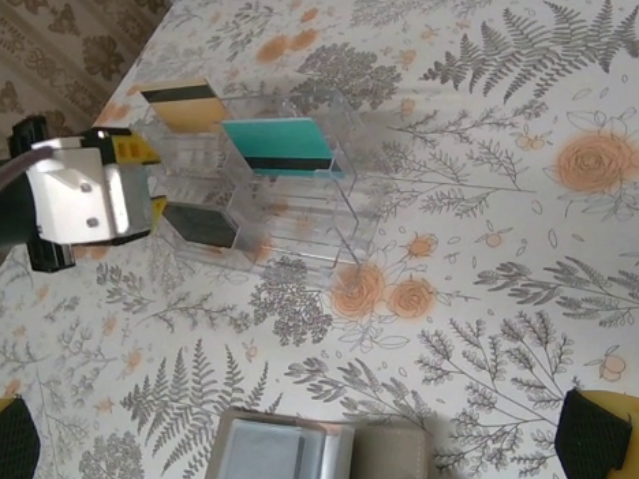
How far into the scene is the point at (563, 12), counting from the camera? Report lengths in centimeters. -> In camera coordinates, the point at (563, 12) has a depth of 40.8 centimeters.
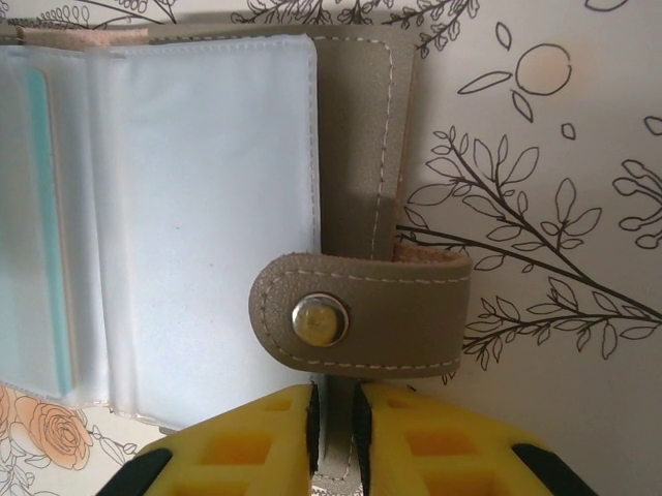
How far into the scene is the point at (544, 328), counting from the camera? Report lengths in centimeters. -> In camera coordinates, the point at (544, 328) has a depth of 7.9 centimeters.
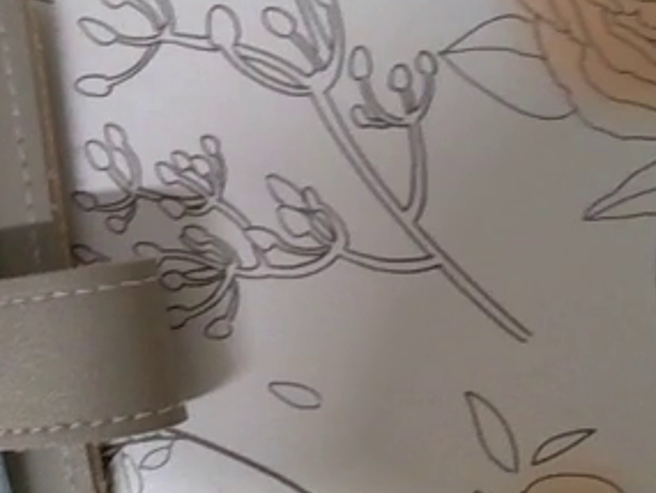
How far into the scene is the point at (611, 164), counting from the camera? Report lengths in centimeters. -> In camera coordinates, the point at (611, 164) has a depth of 10.7 centimeters.
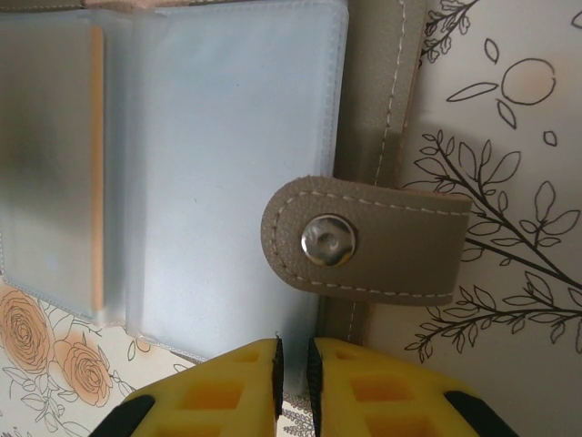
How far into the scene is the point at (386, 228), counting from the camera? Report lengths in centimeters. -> In camera coordinates, the point at (386, 228) has a depth of 6.3 centimeters.
